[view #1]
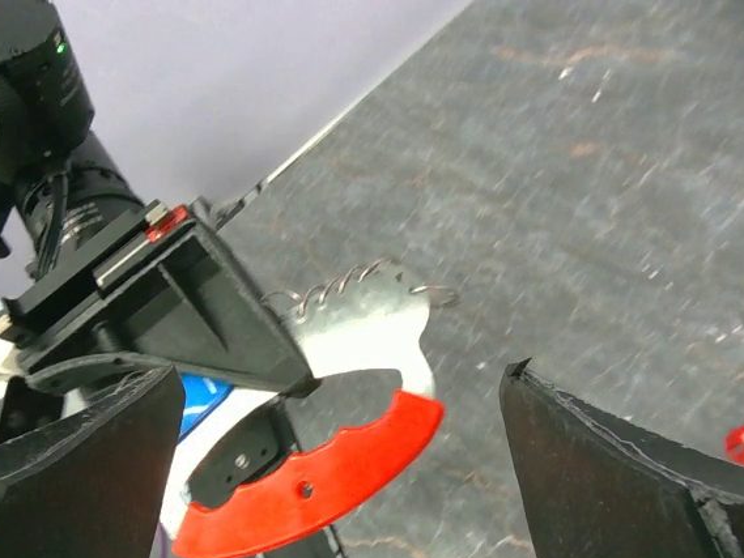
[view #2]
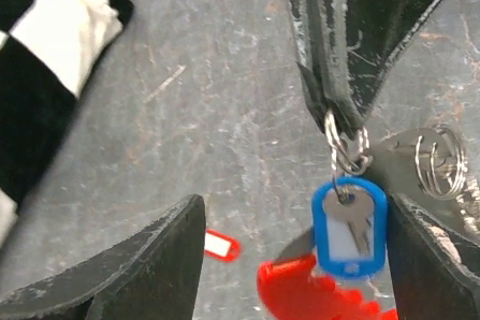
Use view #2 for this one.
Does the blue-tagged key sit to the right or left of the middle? Right
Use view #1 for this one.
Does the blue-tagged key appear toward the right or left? Left
